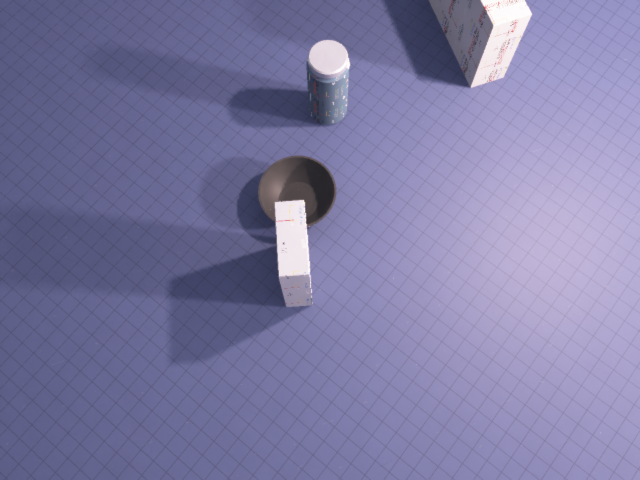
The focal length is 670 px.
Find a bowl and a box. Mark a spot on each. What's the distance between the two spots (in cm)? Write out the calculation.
Bowl: at (298, 185), depth ≈ 105.9 cm
Box: at (293, 253), depth ≈ 84.8 cm
Difference across the image ≈ 10.3 cm
Depth difference = 105.9 − 84.8 = 21.1 cm
Distance = √(difference across the image² + depth difference²) = √(10.3² + 21.1²) = 23.5 cm
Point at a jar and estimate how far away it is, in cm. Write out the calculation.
Position in the image: (327, 81)
Opposite edges: (307, 82), (347, 82)
Span in the image = 347 − 307 = 40 px
True span ≈ 5.9 cm
Distance from the camera = focal length × true span ÷ span in the image = 670 × 5.9 ÷ 40 = 98.8 cm
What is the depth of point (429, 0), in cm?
116.7
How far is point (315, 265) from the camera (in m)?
1.02
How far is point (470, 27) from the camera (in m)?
1.04
